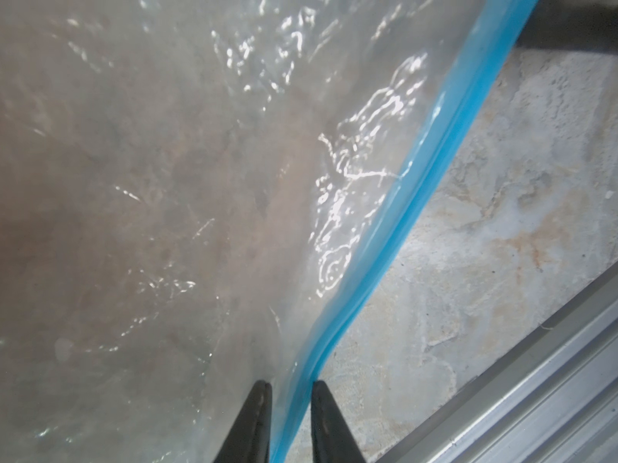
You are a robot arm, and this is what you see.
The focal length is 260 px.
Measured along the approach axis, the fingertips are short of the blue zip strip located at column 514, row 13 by 0.083 meters.
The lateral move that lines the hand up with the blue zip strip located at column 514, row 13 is 0.098 meters to the right.
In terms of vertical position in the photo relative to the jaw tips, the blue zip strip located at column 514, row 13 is further up.
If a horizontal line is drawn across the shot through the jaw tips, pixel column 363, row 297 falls above it.
